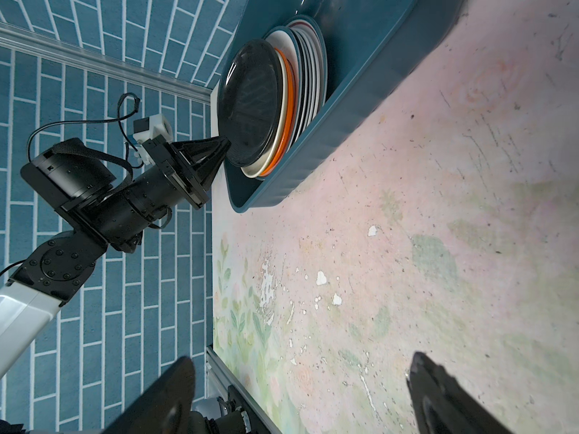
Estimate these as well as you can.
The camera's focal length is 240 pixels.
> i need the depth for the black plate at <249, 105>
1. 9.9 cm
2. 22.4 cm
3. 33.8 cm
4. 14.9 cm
3
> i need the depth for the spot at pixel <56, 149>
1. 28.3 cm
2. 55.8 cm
1
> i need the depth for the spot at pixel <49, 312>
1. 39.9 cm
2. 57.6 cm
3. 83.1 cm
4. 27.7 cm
4
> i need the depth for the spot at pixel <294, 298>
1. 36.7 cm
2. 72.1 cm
1
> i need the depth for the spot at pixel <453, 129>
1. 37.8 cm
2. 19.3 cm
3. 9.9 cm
2
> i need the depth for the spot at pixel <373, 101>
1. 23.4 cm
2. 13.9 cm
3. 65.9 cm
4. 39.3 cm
1
